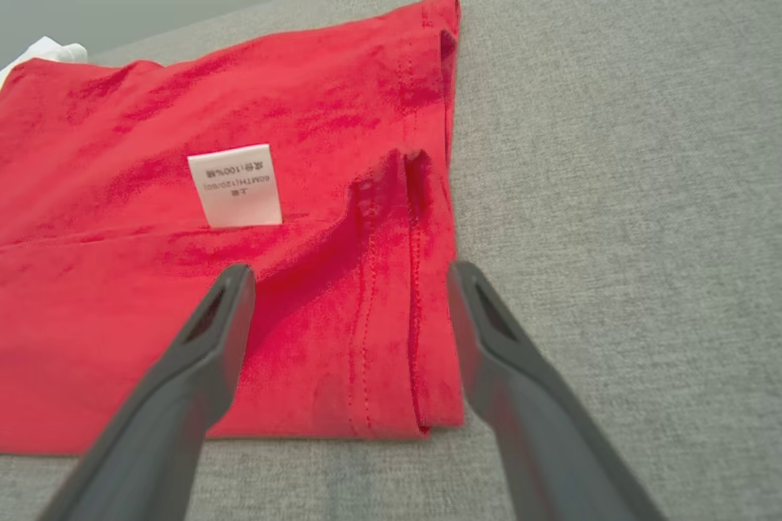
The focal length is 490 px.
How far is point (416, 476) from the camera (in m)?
0.130
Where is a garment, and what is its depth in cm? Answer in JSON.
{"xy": [61, 256], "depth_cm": 19.4}
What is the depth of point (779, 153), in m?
0.153
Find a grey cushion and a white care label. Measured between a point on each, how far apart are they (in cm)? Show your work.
Grey cushion: at (708, 172), depth: about 15.6 cm
White care label: at (233, 174), depth: about 16.0 cm
Difference in the image plane: about 15.4 cm
Depth difference = 16.0 - 15.6 = 0.4 cm
Straight-line distance = sqrt(difference in the image plane^2 + depth difference^2) = sqrt(15.4^2 + 0.4^2) = 15.4 cm
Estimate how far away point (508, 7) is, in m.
0.245
